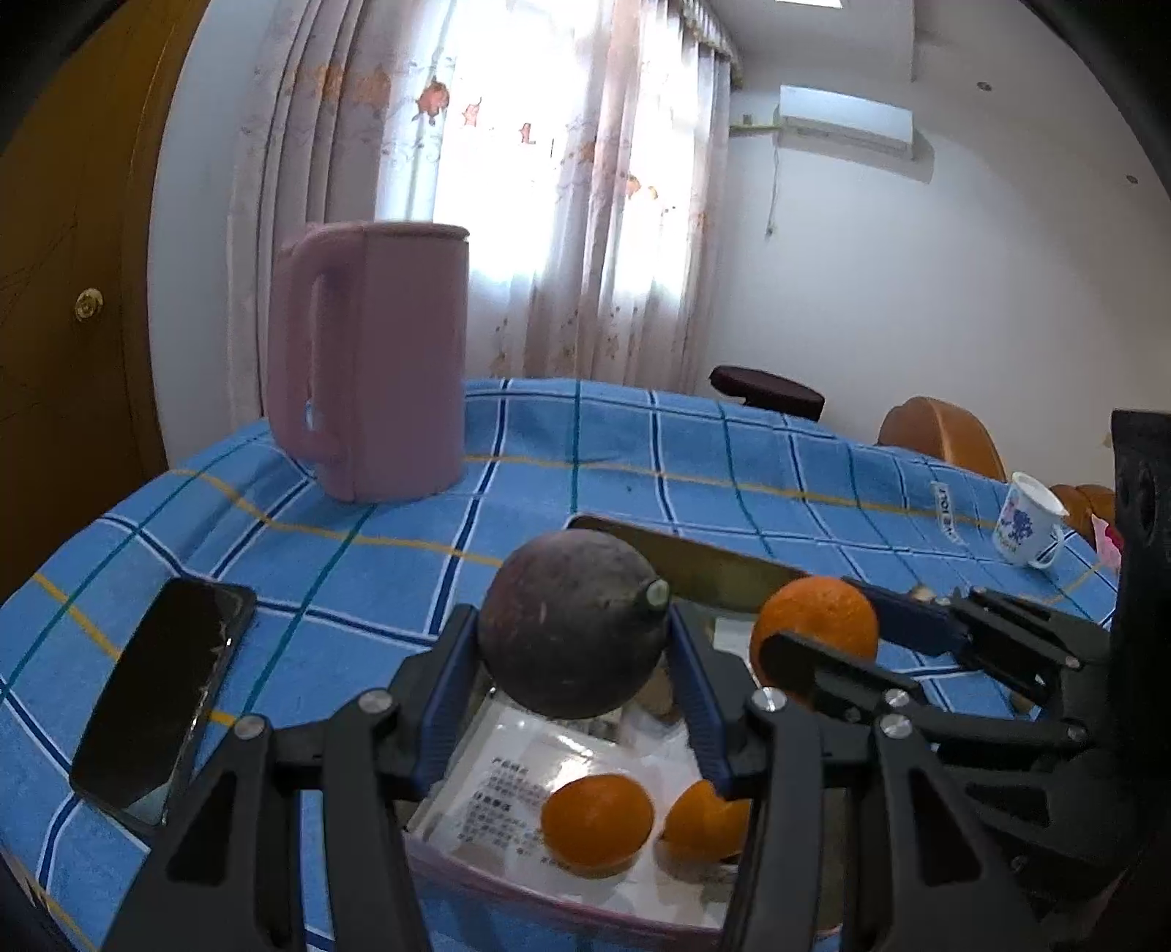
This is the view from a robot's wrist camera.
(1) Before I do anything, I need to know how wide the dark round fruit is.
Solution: about 4.4 cm
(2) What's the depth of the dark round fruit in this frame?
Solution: about 9.5 cm
